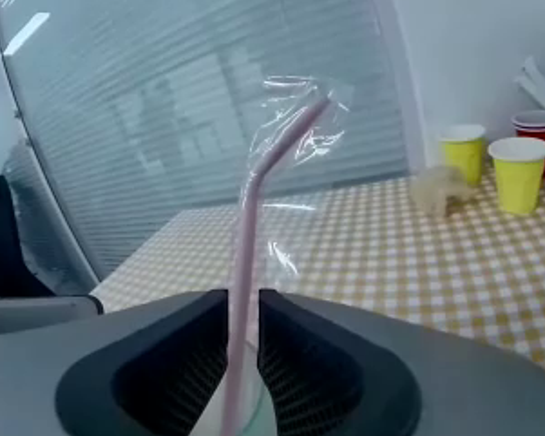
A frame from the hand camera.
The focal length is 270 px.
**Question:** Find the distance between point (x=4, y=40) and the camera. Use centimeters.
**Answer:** 53.2 centimeters

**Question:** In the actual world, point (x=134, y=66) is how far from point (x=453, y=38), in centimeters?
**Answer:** 63.3 centimeters

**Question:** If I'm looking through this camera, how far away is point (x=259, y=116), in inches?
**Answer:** 20.1 inches

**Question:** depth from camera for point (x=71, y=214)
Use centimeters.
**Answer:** 85.2 centimeters

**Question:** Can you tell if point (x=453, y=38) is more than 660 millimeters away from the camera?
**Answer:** nope

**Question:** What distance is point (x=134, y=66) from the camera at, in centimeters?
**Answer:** 50.4 centimeters

